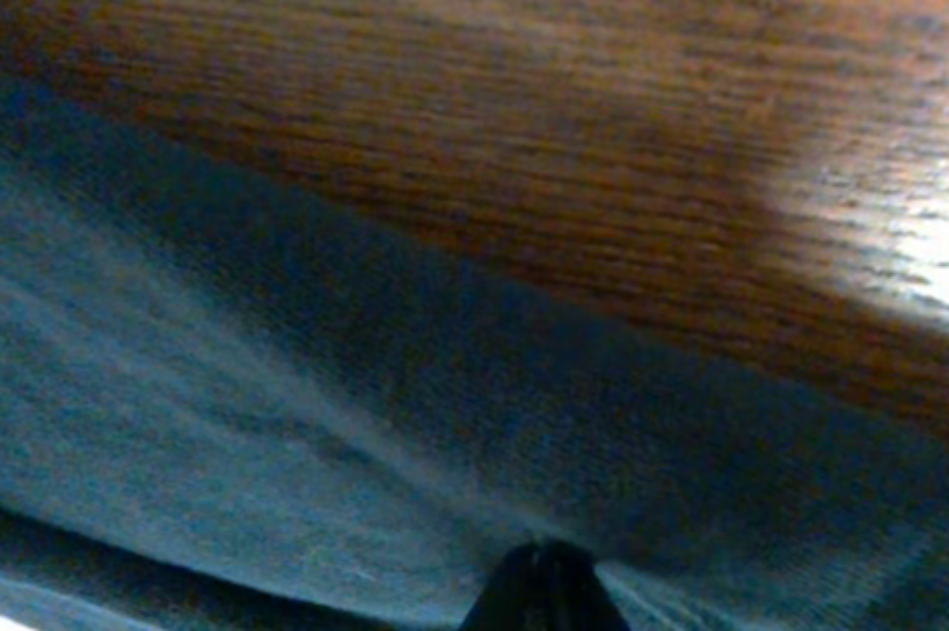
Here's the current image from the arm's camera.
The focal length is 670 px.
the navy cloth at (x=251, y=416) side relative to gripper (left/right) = Left
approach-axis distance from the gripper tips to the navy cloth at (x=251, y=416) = 0.007 m
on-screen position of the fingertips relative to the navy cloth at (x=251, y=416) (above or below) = Below
